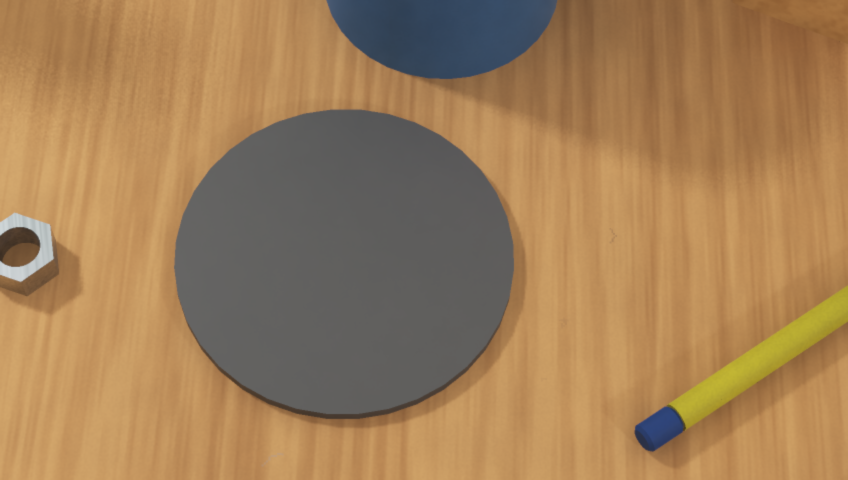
How far away from the viewer does the nut @ column 39, row 266 sit (centimetres)? 48.2 cm
Any idea how far the nut @ column 39, row 266 is from the surface at column 15, row 93 (centimetres)? 6.6 cm
please estimate depth for the coaster @ column 344, row 264
Use centimetres. 49.1 cm
How far is the surface at column 463, row 76 from where the picture was taken (centimetres)? 52.5 cm
What distance separates the surface at column 386, row 211 from the camera (centimetres)? 49.9 cm
For this image, determine the depth of the surface at column 428, row 333. Use centimetres. 48.2 cm
